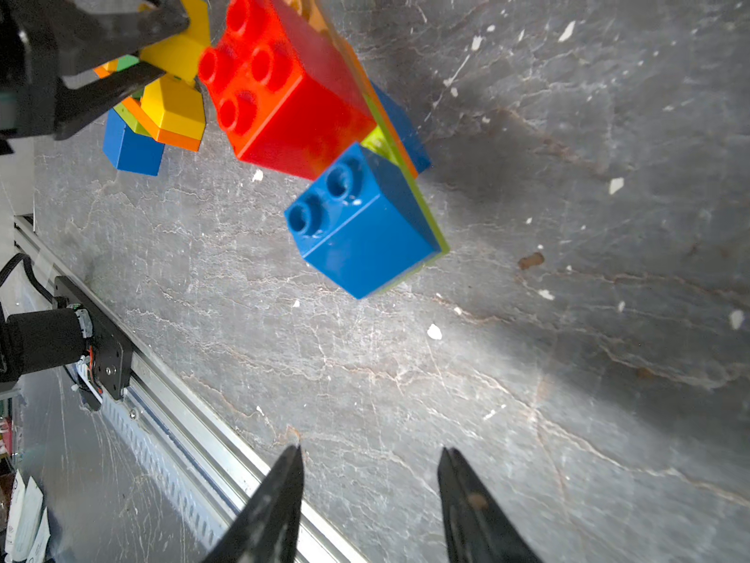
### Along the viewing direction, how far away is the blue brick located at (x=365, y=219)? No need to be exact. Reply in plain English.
The range from the camera to the blue brick located at (x=365, y=219) is 9 centimetres.

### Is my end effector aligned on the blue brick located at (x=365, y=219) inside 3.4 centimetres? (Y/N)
N

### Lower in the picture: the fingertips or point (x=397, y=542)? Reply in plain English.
Point (x=397, y=542) is lower in the picture.

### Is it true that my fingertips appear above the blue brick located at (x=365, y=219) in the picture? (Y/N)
N.

